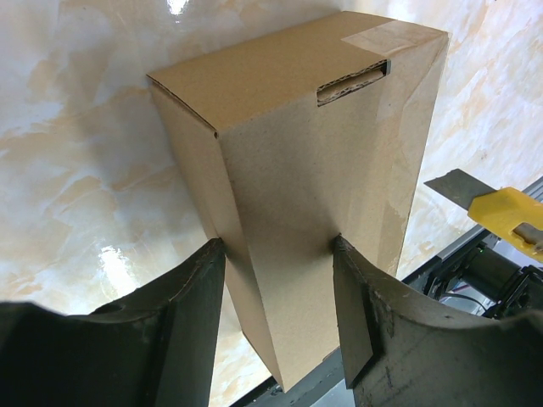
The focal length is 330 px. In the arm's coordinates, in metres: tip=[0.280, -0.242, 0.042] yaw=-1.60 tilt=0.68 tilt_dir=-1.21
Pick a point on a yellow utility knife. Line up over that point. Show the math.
Yellow utility knife: at (506, 211)
Going straight down, the gripper lands at: (278, 246)
Offset right in the picture ~ 0.069 m
Offset up in the picture ~ 0.022 m
Picture right, in the arm's axes = (cos(yaw), sin(yaw)) = (cos(-1.60), sin(-1.60)) = (-0.029, -1.000)
Picture up, in the arm's axes = (-sin(yaw), cos(yaw)) = (1.000, -0.029)
Move = offset right * picture right + offset up * picture up = 0.069 * (-0.029, -1.000) + 0.022 * (1.000, -0.029) = (0.020, -0.070) m
New position = tip + move = (0.280, -0.242) + (0.020, -0.070) = (0.300, -0.312) m
Distance to move = sqrt(0.020**2 + (-0.070)**2) = 0.073 m
Lined up already (within 0.02 m)? 0.073 >= 0.02, so no
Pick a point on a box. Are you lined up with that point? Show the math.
Box: at (297, 125)
Going straight down, the gripper lands at: (278, 246)
Offset right in the picture ~ -0.009 m (measured in the arm's xy plane; from this camera angle, the point appears right of the landing spot)
Offset up in the picture ~ 0.067 m
Picture right, in the arm's axes = (cos(yaw), sin(yaw)) = (cos(-1.60), sin(-1.60)) = (-0.029, -1.000)
Picture up, in the arm's axes = (-sin(yaw), cos(yaw)) = (1.000, -0.029)
Move = offset right * picture right + offset up * picture up = -0.009 * (-0.029, -1.000) + 0.067 * (1.000, -0.029) = (0.067, 0.007) m
New position = tip + move = (0.280, -0.242) + (0.067, 0.007) = (0.347, -0.235) m
Distance to move = sqrt(0.067**2 + 0.007**2) = 0.067 m
Lined up (within 0.02 m)? 0.067 >= 0.02, so no
